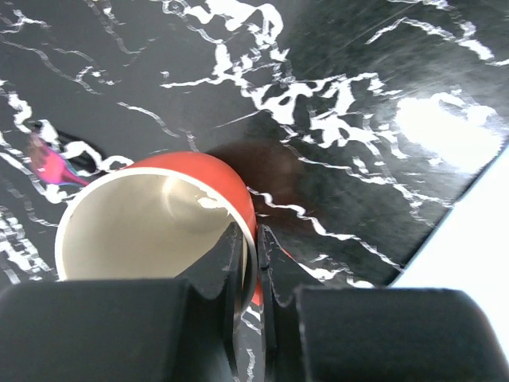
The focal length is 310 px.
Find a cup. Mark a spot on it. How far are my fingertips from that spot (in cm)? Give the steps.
Where the fingertips would meet: pixel (251, 234), depth ≈ 14.9 cm
Cup: pixel (145, 220), depth ≈ 18.2 cm
Ahead = object depth - fingertip depth = 18.2 - 14.9 = 3.3 cm
Right of the fingertips ≈ -6.3 cm
Down from the fingertips ≈ -0.3 cm
Distance = sqrt(ahead^2 + right^2 + down^2) = sqrt(3.3^2 + (-6.3)^2 + (-0.3)^2) = 7.1 cm
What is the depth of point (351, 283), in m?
0.215
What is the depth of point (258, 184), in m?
0.217
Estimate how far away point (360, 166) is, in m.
0.197
